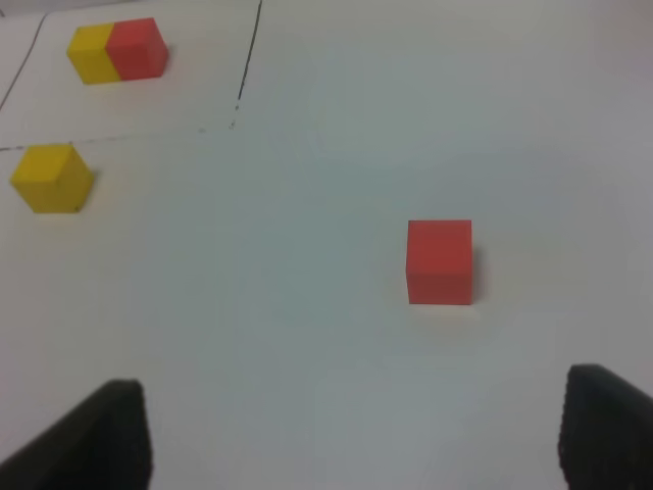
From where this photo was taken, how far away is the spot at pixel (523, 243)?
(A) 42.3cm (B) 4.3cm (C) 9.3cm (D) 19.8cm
A
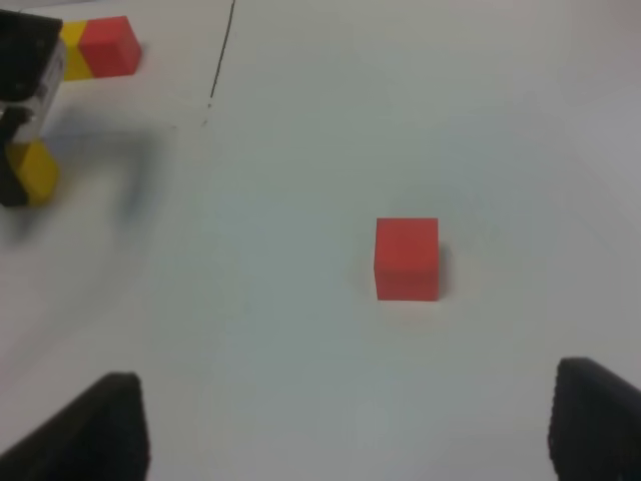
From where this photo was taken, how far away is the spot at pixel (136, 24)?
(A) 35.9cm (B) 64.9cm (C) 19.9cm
B
